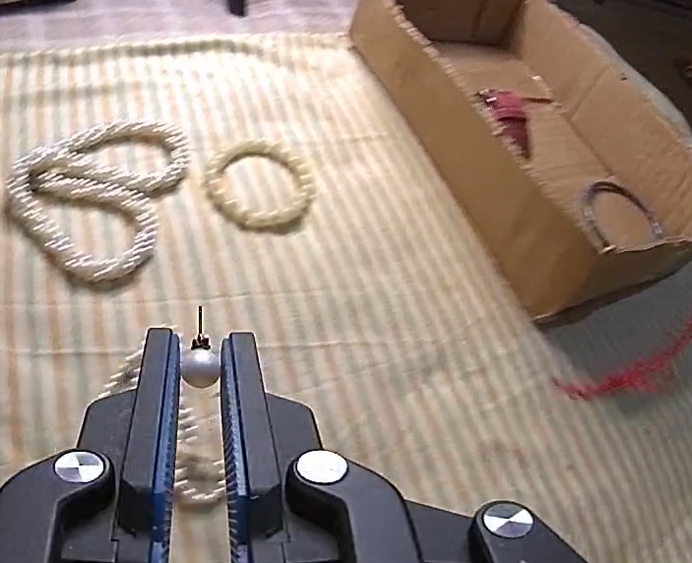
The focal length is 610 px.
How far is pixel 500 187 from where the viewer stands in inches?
12.08

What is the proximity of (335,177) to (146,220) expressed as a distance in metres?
0.111

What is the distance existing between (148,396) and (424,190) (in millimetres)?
272

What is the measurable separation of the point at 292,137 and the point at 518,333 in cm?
16.8

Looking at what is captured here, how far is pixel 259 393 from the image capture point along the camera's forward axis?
0.337 ft

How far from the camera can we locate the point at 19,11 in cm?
34.4

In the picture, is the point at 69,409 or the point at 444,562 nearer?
the point at 444,562

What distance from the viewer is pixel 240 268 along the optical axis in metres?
0.275

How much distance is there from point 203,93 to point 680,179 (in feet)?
1.078

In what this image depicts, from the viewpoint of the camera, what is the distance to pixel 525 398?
285 mm

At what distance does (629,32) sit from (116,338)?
193.3cm

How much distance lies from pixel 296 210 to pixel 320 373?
0.290ft

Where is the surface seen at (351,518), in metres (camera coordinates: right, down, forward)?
(0.002, 0.031, 0.076)

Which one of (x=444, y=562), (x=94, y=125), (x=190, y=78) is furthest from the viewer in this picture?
(x=190, y=78)

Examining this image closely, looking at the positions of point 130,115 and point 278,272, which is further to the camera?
point 130,115

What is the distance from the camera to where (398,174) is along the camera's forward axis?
1.141ft

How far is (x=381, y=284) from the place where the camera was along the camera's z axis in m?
0.296

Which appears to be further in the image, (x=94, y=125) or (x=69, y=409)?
(x=94, y=125)

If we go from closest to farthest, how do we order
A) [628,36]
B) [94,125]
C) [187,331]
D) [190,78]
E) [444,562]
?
1. [444,562]
2. [187,331]
3. [94,125]
4. [190,78]
5. [628,36]

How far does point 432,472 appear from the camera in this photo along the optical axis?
24.8cm

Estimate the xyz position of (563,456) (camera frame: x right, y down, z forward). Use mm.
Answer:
(108, 85, 274)

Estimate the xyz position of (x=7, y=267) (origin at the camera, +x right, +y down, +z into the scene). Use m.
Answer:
(-0.145, -0.003, 0.234)

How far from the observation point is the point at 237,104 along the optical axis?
342mm
